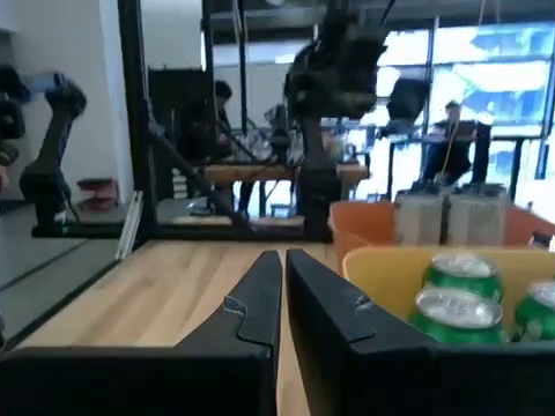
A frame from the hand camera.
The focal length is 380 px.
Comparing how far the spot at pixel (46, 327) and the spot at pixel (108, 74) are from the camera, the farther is the spot at pixel (108, 74).
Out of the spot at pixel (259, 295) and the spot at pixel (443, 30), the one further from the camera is the spot at pixel (443, 30).
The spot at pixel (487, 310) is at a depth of 26.4 centimeters.
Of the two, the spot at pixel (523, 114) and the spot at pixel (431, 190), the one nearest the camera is the spot at pixel (431, 190).
